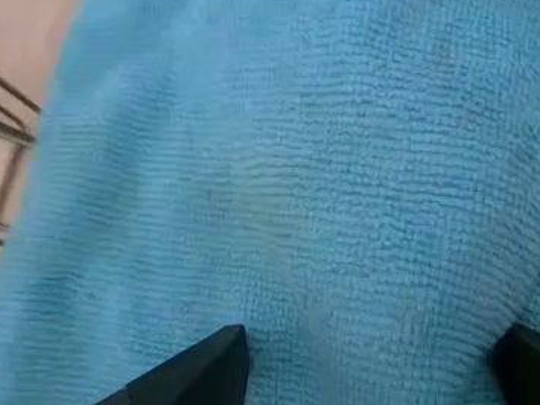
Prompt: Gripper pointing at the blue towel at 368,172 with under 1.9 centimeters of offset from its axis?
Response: Nope

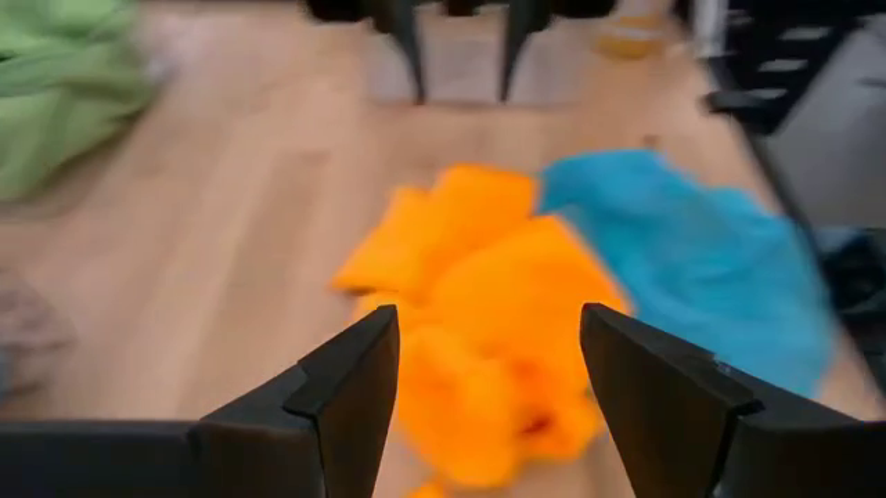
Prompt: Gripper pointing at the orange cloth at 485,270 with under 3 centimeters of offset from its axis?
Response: Nope

